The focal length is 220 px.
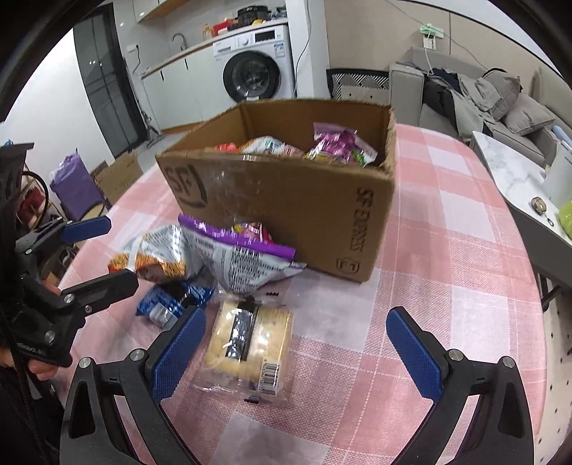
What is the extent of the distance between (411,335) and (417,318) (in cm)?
9.0

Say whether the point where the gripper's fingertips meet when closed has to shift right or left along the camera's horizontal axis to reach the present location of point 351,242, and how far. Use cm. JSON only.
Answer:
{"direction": "right", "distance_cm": 3.6}

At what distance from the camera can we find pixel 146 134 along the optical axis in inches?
86.64

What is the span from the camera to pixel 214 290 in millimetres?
179

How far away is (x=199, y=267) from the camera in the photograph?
0.177 metres

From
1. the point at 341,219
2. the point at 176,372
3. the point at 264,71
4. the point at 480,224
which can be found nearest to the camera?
the point at 176,372

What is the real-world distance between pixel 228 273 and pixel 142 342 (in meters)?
0.118

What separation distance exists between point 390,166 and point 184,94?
8.654ft

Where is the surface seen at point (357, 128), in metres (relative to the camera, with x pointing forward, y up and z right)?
(0.216, 0.137, 0.071)

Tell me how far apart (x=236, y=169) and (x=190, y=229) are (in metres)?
0.052

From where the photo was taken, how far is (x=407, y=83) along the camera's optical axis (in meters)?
0.863

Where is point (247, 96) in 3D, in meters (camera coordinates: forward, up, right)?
(1.468, 1.252, -0.395)

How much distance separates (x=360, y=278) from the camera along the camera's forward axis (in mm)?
167

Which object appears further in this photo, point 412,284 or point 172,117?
point 172,117

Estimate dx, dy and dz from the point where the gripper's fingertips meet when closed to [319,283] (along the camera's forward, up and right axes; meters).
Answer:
(0.050, 0.007, 0.019)

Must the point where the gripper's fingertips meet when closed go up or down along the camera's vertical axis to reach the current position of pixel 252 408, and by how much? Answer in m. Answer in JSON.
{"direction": "down", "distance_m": 0.075}

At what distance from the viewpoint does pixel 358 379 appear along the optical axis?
12.8 cm

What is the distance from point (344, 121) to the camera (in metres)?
0.217

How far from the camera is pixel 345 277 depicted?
0.179m

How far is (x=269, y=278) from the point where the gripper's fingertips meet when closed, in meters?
0.026

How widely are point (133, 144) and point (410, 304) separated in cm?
329.9

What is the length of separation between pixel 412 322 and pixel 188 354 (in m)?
0.100

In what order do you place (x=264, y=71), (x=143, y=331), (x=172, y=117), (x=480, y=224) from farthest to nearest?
(x=172, y=117) → (x=264, y=71) → (x=480, y=224) → (x=143, y=331)

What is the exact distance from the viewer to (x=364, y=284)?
0.571ft

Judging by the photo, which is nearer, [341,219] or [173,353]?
[173,353]

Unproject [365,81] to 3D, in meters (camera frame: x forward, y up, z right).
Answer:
(1.522, 1.554, 0.652)

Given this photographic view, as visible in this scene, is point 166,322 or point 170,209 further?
point 170,209
